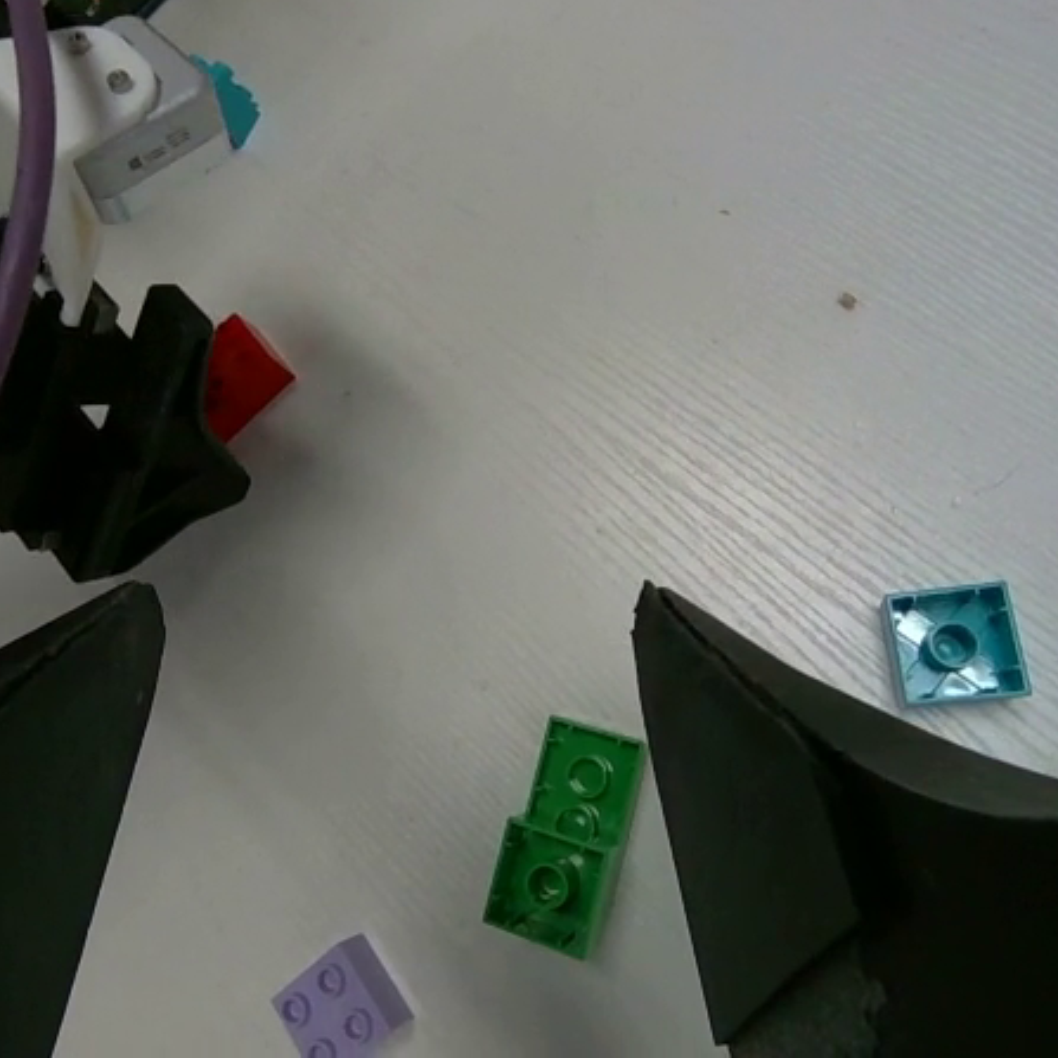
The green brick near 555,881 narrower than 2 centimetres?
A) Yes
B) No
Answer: B
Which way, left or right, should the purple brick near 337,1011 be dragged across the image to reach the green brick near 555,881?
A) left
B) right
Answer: B
